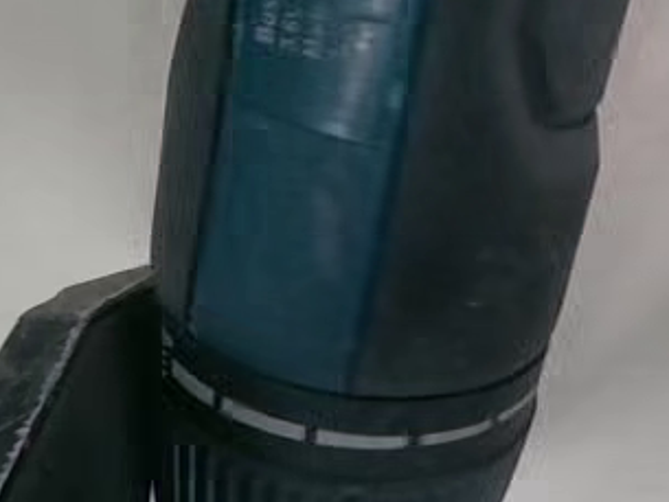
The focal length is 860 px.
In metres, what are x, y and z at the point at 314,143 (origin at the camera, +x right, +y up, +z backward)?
(-0.001, 0.008, -0.063)

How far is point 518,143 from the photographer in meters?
0.065

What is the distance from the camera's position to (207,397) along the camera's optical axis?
7.7cm

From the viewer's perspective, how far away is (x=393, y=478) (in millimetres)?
76

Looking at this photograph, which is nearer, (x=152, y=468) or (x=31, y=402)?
(x=31, y=402)

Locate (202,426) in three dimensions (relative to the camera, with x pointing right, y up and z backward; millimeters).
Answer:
(-11, -15, -79)

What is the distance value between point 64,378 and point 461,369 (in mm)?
33

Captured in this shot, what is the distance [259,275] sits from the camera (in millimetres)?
69

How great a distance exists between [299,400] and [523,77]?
0.032 metres

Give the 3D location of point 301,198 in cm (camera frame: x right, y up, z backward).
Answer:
(-0.2, 0.4, -6.5)

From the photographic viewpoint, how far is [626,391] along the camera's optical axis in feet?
0.332

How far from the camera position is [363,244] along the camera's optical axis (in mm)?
66

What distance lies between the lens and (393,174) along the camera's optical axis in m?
0.063

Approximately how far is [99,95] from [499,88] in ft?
0.166

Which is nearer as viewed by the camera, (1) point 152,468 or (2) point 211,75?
(2) point 211,75

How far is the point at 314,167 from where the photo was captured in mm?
64

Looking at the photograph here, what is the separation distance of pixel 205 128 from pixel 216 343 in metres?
0.018

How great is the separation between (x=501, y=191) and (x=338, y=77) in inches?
0.61

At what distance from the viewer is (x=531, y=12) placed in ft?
0.199
